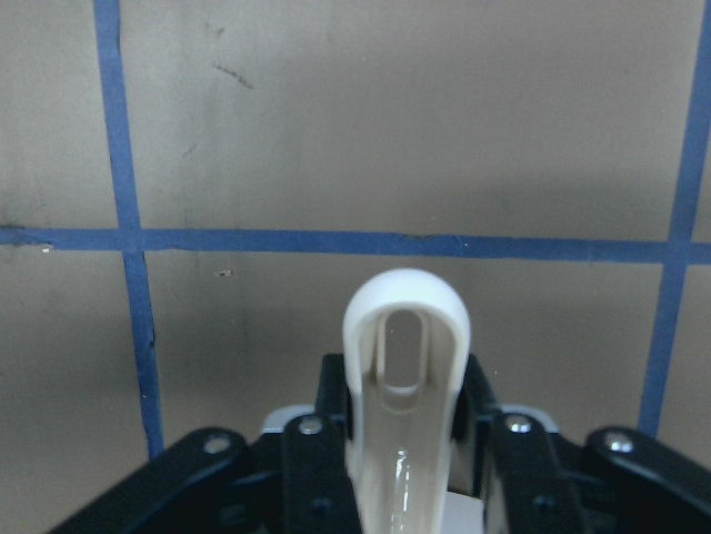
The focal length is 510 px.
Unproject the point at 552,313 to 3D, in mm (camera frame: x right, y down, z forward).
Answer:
(82, 20, 220)

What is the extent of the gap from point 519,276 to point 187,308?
14.7cm

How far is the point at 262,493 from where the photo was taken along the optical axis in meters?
0.103

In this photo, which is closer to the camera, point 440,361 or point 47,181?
point 440,361

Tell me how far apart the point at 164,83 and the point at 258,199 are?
60 millimetres

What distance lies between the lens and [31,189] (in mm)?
225

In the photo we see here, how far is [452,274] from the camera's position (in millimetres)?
220

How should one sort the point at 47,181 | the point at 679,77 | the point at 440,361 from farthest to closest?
the point at 47,181
the point at 679,77
the point at 440,361

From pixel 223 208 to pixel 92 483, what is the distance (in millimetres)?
154

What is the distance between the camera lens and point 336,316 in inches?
8.93

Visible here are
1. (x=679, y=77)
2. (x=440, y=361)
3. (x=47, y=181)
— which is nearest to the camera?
(x=440, y=361)

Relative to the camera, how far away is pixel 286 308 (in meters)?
0.228

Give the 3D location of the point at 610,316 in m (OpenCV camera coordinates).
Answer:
(0.107, 0.022, 0.219)

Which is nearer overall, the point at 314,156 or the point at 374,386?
the point at 374,386

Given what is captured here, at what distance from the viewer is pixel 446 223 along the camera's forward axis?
21.5 cm

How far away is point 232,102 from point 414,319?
0.120 m

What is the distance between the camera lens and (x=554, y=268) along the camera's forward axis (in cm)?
21.6

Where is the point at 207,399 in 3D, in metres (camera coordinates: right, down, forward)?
(-0.071, 0.062, 0.239)

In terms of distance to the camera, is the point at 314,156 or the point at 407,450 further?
the point at 314,156

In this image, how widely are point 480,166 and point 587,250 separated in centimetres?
5.7

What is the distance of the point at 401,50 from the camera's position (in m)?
0.203

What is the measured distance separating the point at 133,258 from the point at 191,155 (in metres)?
0.054

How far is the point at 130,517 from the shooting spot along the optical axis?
0.081 metres
